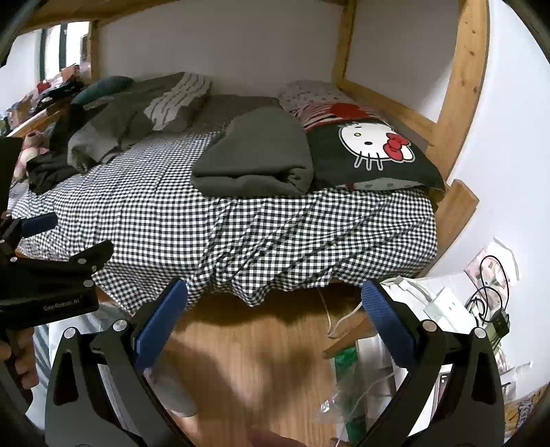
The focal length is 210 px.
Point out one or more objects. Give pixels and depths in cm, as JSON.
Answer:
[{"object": "checked bed sheet", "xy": [165, 213], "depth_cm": 46.9}, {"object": "black cartoon-cat pillow", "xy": [371, 151], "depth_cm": 48.8}, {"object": "folded dark grey garment", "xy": [257, 154], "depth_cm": 47.6}]

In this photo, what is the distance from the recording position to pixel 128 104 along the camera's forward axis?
0.825 meters

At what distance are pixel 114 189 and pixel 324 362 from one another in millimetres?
953

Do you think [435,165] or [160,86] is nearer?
[435,165]

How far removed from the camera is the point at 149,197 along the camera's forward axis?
0.488 m

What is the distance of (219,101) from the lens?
45.58 inches

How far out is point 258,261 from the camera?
46.1 cm

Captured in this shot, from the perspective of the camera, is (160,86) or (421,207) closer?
(421,207)

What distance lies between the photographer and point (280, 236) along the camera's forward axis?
46.7 cm

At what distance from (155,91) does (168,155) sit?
2.331 ft

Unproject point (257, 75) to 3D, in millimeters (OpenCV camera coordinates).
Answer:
(-112, -1007, 1174)

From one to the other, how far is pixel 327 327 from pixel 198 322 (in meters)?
0.531

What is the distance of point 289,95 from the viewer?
3.520 ft

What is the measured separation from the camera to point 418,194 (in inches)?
20.57

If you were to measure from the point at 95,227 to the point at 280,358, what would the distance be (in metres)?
0.770

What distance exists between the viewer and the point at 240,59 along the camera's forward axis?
109.5cm

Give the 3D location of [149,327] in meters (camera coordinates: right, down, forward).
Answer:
(-0.055, 0.046, 0.074)

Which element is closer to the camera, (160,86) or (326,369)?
(326,369)
